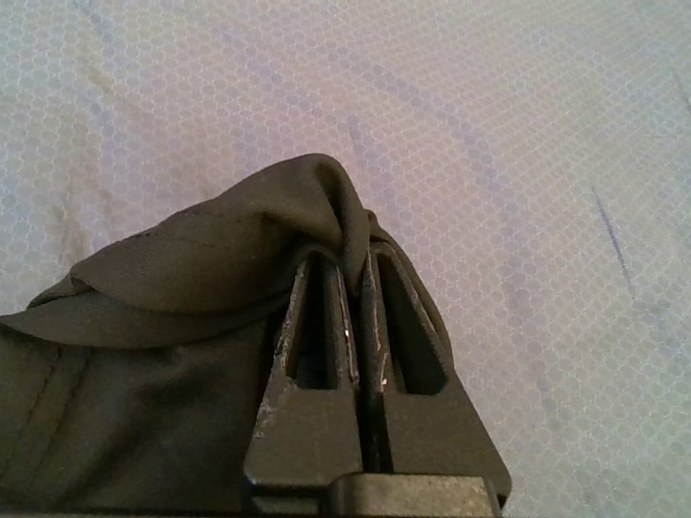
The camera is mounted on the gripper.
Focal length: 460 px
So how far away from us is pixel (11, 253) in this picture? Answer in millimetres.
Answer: Around 194 millimetres.
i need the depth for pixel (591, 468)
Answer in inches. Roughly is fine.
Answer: About 9 inches from the camera.
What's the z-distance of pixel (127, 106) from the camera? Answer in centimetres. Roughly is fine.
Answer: Pixel (127, 106) sits about 24 centimetres away.
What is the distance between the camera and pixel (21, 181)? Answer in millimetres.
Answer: About 208 millimetres.
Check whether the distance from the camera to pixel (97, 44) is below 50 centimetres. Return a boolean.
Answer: True
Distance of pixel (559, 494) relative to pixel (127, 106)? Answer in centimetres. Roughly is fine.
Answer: Straight line: 28 centimetres.
